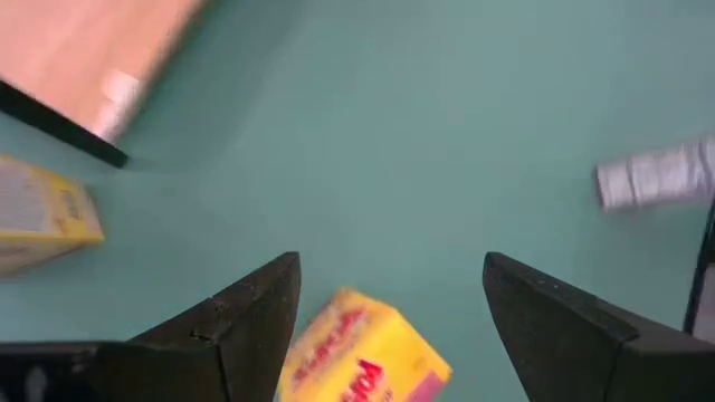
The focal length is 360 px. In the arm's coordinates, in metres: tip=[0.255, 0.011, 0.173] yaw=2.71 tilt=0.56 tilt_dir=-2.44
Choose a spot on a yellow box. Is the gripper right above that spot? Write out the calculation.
Yellow box: pixel (361, 357)
Going straight down, the gripper lands at: (314, 264)
Gap right in the picture ≈ 0.008 m
Gap up in the picture ≈ -0.045 m
Picture right, in the arm's axes = (cos(yaw), sin(yaw)) = (cos(2.71), sin(2.71)) = (-0.908, 0.418)
Picture up, in the arm's axes = (-sin(yaw), cos(yaw)) = (-0.418, -0.908)
Move = gap right · picture right + gap up · picture up = 0.008 · (-0.908, 0.418) + (-0.045) · (-0.418, -0.908) = (0.012, 0.044) m
Goal = tip + move = (0.255, 0.011) + (0.012, 0.044) = (0.267, 0.055) m
Distance to move = √(0.012² + 0.044²) = 0.046 m
Lined up (within 0.02 m)? 0.046 ≥ 0.02, so no
